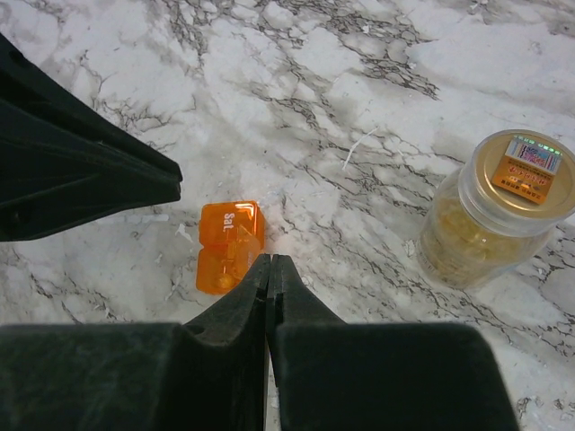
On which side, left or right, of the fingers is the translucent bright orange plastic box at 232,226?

left

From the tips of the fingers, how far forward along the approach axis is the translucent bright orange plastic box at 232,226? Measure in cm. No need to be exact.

6 centimetres

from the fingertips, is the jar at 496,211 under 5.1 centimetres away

no

